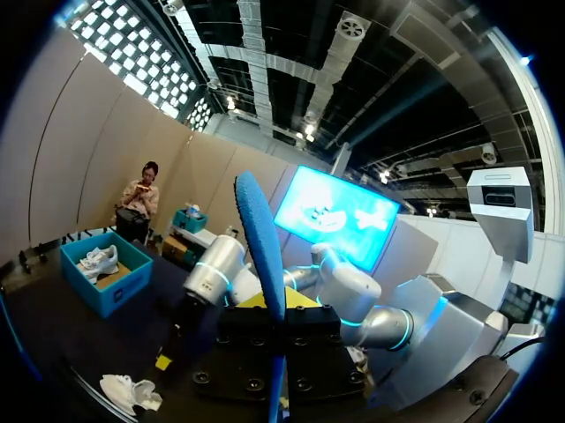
Range to point [195, 121]? Use a full sentence.
Measured from the camera, point [195, 121] is 6.15 m away.
In terms of depth, which comes first from the camera: point [312, 312] or point [241, 118]? Use a full sentence.
Depth-wise, of point [312, 312] and point [241, 118], the nearer is point [312, 312].
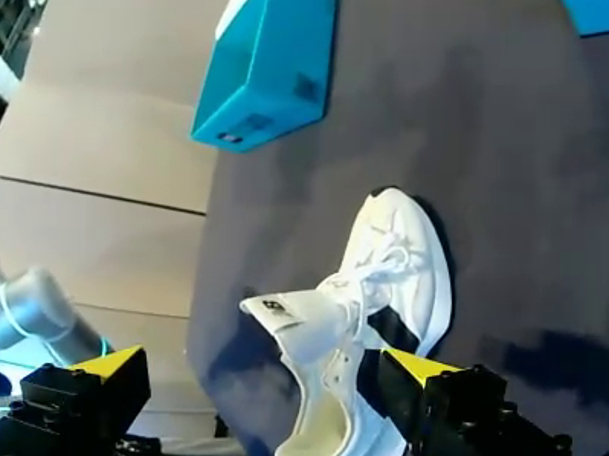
Range to point [234, 368]? Use a full sentence.
Measured from the camera, point [234, 368] is 0.63 m away.
In terms of depth, which comes first from the camera: point [20, 267] or point [437, 61]? Use a full sentence.
Depth-wise, of point [20, 267] and point [437, 61], the nearer is point [437, 61].
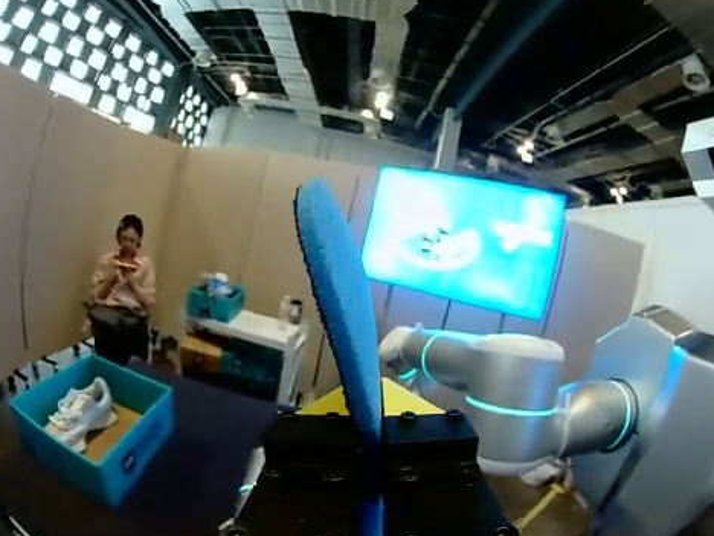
Range to point [377, 98]? Use a full sentence.
Measured from the camera, point [377, 98] is 6.20 m away.
In terms of depth, which comes first from the camera: point [560, 316] or point [202, 264]? Use a full sentence.
Depth-wise, of point [560, 316] and point [202, 264], the nearer is point [560, 316].
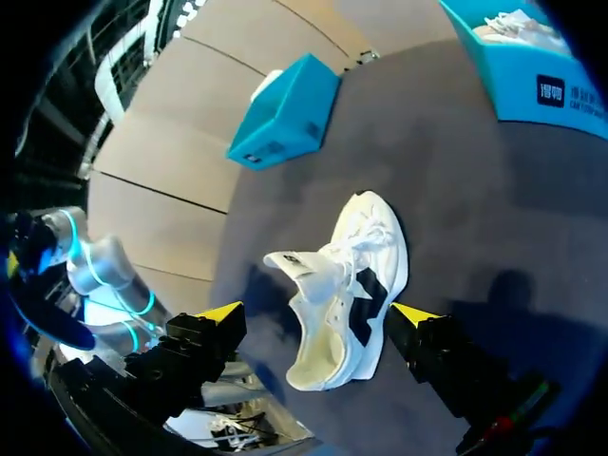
Range to point [344, 73]? Use a full sentence.
Measured from the camera, point [344, 73] is 0.49 m away.
In terms of depth, which comes first from the camera: point [455, 315] or point [401, 117]? Use a full sentence.
Depth-wise, of point [455, 315] and point [401, 117], the nearer is point [455, 315].
